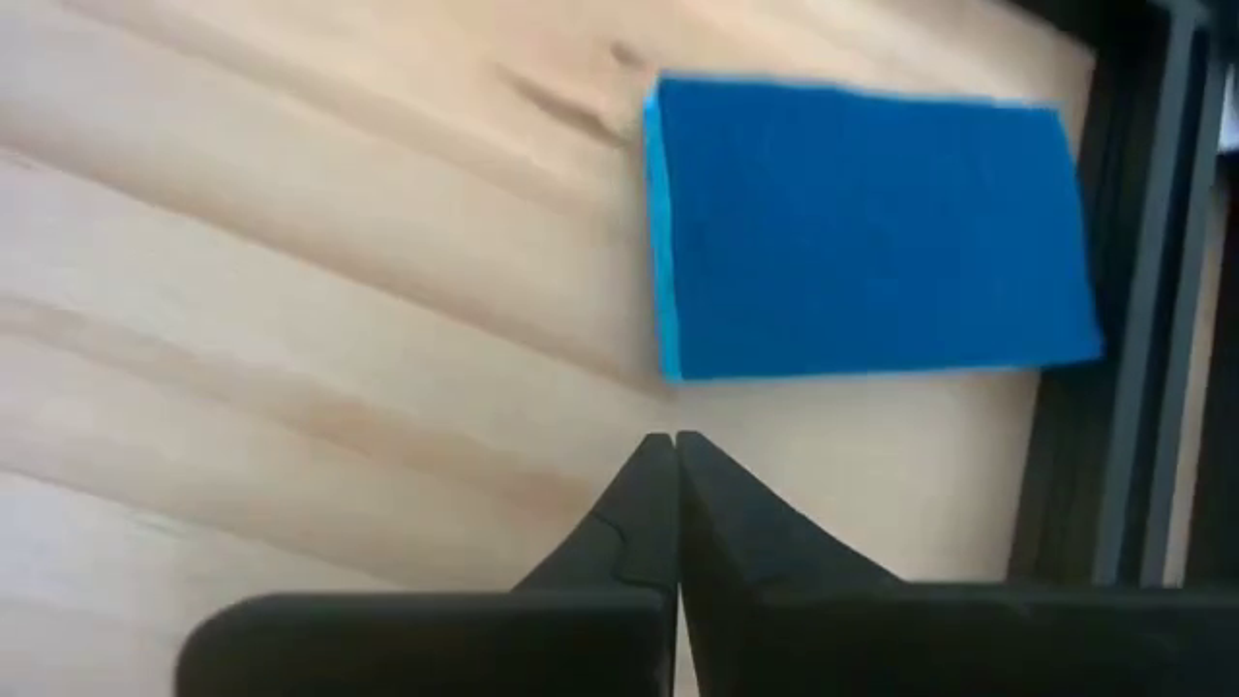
Operator: Check whether the width of the blue sponge is under 200 mm. True or false?
Robot: true
